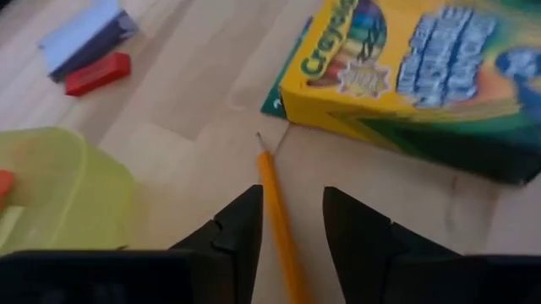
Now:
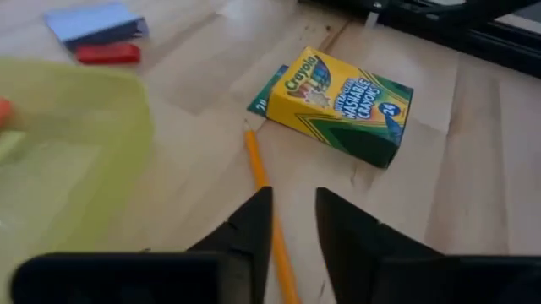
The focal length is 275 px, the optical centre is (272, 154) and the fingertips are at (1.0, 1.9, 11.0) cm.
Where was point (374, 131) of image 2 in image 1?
[486, 129]
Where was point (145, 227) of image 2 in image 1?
out of view
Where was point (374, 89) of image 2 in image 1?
[481, 24]
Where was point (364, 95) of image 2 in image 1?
[459, 47]
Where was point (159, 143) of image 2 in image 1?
[150, 186]
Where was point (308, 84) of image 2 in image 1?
[345, 54]
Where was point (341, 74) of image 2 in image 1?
[408, 12]
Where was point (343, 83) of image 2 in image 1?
[413, 29]
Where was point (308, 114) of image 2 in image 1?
[351, 112]
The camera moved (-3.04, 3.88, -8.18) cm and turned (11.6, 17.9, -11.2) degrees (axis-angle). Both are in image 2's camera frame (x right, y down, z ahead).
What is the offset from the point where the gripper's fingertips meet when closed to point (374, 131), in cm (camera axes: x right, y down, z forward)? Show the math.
Same point in image 1: (486, 129)
Lens distortion: small
Corrected for the turn = (486, 129) rotated by (-11.6, -17.9, 11.2) degrees = (370, 213)
Shift in y = 213 − 131 = 82 px
Pixels from centre = 213 − 154 = 59 px
Depth = (focal length × move down − pixels from centre × move ahead) / shift = (275 × 3.88 − 59 × (-8.18)) / 82 = (1067 − (-482.62)) / 82 = 1549.62 / 82 = 18.9 cm
Right of the camera = (x − centre x) × depth / focal length = (374 − 272) × 18.9 / 275 = 7.0 cm
Down from the camera = (y − centre y) × depth / focal length = (131 − 154) × 18.9 / 275 = -1.6 cm
From the fingertips = (right, down, depth) − fingertips = (7.0, -1.6, 18.9) − (1.0, 1.9, 11.0) = (6.0, -3.5, 7.9) cm
Between the fingers? no
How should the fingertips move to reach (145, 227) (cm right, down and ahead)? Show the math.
Same point in image 1: out of view, so can't triangulate
Depth by eye ≈ 15.1 cm
Right of the camera = (x − centre x) × depth / focal length = (145 − 272) × 15.1 / 275 = -7.0 cm
Down from the camera = (y − centre y) × depth / focal length = (227 − 154) × 15.1 / 275 = 4.0 cm
From the fingertips = (right, down, depth) − fingertips = (-7.0, 4.0, 15.1) − (1.0, 1.9, 11.0) = (-8.0, 2.1, 4.1) cm
Between the fingers? no
